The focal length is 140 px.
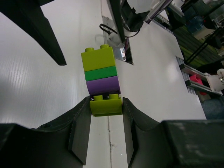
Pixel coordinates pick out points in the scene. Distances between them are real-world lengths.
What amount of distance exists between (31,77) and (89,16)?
0.331 meters

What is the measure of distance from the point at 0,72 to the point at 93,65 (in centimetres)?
24.7

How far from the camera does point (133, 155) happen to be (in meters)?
0.076

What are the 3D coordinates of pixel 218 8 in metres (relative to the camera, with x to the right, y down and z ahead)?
(2.952, -2.142, 3.848)

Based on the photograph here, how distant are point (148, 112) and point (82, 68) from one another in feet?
0.854

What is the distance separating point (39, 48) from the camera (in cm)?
34.0

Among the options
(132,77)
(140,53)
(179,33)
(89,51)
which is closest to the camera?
(89,51)

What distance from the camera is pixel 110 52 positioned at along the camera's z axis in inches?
5.20

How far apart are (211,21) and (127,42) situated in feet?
15.204

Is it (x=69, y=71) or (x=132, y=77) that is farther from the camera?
(x=132, y=77)

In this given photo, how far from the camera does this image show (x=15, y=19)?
120mm

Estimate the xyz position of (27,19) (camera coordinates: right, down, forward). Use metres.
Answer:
(-0.077, -0.057, 0.121)

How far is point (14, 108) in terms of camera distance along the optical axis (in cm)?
26.0

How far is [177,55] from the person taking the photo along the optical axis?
839mm

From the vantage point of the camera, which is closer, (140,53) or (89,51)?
(89,51)

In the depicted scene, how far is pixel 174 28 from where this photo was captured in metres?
1.715

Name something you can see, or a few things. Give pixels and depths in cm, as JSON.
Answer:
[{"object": "end brick", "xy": [106, 107], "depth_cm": 13.6}, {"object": "thin green brick", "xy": [101, 74], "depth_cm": 13.3}, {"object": "larger yellow-green top brick", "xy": [98, 59], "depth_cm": 13.3}, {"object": "purple brick", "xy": [103, 86], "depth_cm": 13.6}]

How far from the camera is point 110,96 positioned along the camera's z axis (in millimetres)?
136
